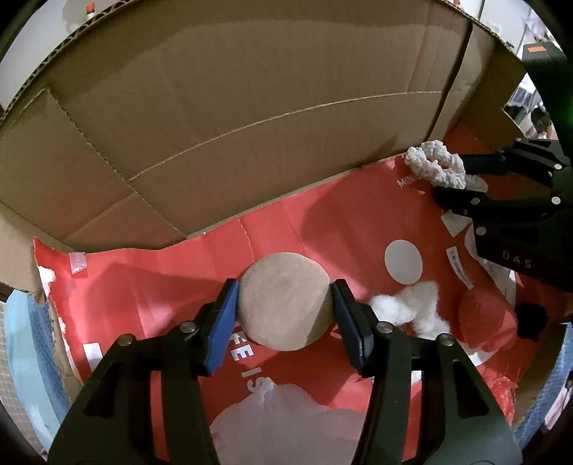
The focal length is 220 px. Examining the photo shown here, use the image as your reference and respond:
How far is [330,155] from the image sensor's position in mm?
135

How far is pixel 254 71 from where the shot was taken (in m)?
0.067

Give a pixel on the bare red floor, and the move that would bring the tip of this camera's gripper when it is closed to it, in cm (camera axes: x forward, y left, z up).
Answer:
[150, 308], offset (-2.2, 7.9, -1.3)

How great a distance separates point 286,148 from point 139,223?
0.094 m

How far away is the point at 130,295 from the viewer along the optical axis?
0.104 m

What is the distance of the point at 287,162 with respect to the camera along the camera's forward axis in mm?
124

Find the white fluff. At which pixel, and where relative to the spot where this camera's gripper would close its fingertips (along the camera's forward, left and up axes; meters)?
(412,308), offset (-0.028, -0.072, -0.010)

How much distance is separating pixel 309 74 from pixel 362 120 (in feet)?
0.171

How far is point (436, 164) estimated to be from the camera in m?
0.140

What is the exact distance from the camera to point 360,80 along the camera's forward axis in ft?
0.286

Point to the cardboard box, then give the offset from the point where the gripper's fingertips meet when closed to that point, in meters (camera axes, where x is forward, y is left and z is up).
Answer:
(251, 118), offset (-0.043, 0.014, 0.083)

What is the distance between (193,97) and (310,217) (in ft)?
0.342

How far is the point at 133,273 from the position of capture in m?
0.111

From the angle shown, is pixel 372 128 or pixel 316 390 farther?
pixel 372 128

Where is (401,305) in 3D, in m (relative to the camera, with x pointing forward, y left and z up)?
(0.103, -0.064, -0.042)

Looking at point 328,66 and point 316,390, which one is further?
point 316,390

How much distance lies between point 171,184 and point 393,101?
0.444ft

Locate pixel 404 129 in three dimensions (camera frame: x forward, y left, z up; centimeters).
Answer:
(13.6, -9.0, 7.5)

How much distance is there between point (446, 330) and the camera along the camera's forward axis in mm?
108

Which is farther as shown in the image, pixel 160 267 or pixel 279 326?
pixel 160 267
